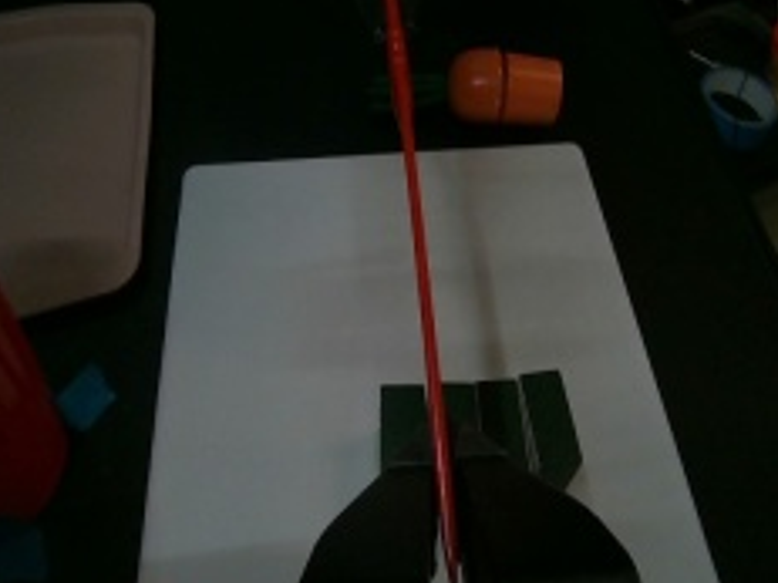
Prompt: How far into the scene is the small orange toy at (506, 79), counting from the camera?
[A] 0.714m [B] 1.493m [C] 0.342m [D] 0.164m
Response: [C] 0.342m

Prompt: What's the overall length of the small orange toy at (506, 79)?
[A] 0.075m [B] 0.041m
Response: [A] 0.075m

